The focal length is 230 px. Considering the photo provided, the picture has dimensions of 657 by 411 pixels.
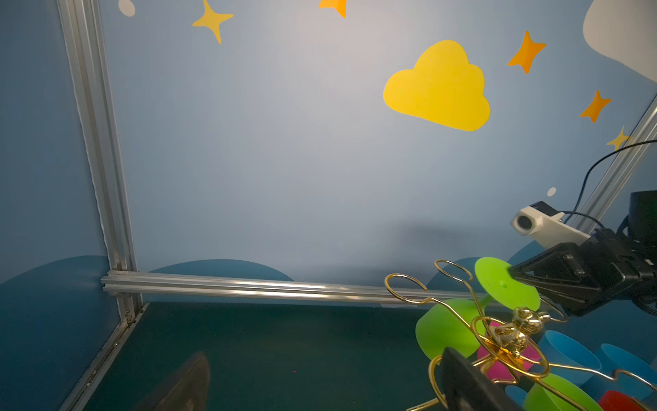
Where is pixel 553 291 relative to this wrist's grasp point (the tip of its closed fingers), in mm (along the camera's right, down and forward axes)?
(266, 15, 171)

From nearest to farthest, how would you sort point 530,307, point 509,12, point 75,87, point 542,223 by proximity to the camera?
1. point 530,307
2. point 542,223
3. point 75,87
4. point 509,12

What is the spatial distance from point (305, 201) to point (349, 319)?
0.309m

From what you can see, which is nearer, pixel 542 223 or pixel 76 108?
pixel 542 223

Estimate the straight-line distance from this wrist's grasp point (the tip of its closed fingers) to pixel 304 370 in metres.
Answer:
0.425

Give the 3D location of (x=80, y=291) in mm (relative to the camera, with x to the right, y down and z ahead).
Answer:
(-427, 101, 405)

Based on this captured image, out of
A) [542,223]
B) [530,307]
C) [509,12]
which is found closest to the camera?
[530,307]

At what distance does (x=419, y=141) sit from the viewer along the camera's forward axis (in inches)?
19.63

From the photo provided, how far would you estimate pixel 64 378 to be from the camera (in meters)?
0.362

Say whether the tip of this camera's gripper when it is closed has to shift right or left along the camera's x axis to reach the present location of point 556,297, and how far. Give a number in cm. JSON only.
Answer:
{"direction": "right", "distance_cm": 27.4}

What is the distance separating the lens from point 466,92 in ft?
1.549

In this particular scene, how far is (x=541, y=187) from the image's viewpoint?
2.008 feet

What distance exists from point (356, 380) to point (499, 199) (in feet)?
1.799

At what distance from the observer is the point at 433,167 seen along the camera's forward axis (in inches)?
20.94

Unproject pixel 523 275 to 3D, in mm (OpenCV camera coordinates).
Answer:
(242, 52, 278)

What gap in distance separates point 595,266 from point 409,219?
0.344 metres

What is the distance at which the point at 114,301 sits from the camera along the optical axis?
0.478 metres

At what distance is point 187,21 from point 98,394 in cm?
55.8

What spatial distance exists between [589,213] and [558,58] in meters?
0.438

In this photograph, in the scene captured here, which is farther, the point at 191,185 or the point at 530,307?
the point at 191,185

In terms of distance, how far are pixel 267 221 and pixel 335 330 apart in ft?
0.962

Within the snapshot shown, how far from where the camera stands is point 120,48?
1.172 feet

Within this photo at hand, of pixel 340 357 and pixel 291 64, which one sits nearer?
pixel 291 64

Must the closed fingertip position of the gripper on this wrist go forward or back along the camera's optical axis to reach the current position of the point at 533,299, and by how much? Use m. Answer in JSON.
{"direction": "forward", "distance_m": 0.166}

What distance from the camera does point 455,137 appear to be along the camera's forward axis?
1.675 ft

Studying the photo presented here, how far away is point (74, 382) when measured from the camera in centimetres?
37.3

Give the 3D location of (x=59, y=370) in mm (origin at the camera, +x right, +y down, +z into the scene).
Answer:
(-412, 203, 357)
